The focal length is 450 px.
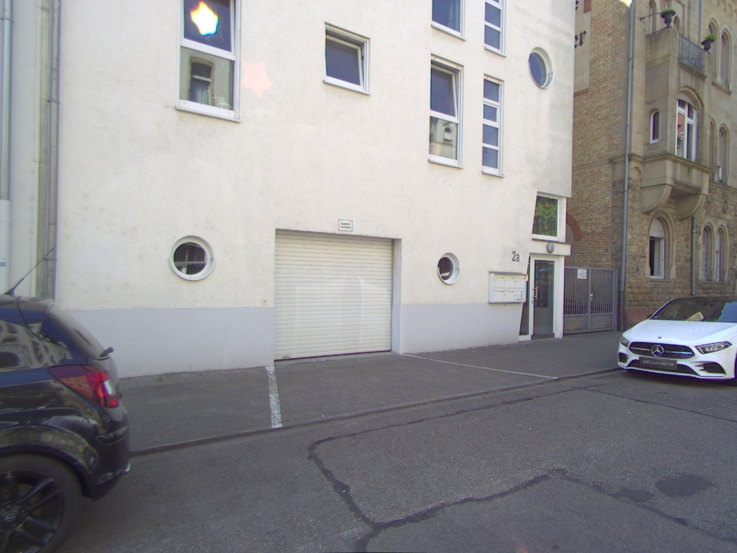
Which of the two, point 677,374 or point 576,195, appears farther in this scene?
point 576,195

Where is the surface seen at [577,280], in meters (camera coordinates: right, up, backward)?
(7.14, -0.12, -15.35)

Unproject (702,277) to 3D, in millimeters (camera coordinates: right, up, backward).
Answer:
(13017, -19, -17421)

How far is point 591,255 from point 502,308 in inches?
236

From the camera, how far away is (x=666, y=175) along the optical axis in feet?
46.1

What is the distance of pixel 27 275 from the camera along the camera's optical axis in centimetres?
605

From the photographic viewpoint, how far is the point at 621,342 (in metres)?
8.09

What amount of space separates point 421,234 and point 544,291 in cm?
502

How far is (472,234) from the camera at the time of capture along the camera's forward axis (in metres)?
10.5

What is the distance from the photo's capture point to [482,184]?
10.6 meters

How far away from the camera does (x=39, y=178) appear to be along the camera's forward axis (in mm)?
6131

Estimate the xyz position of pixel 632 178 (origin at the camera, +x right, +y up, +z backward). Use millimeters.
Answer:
(8449, 3024, -14383)

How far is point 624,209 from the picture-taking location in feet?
46.5

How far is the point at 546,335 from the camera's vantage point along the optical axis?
474 inches

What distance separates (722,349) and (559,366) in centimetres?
245

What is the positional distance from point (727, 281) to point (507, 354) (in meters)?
15.3

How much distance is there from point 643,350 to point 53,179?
30.6 feet

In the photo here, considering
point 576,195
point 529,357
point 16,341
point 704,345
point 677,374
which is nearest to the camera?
point 16,341

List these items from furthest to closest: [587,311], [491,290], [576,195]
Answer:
[576,195] > [587,311] > [491,290]

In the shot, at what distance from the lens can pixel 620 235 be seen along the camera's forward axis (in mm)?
14127

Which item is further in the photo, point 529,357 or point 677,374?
point 529,357

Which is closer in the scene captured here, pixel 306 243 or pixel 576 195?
pixel 306 243

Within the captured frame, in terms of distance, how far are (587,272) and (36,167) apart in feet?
48.8
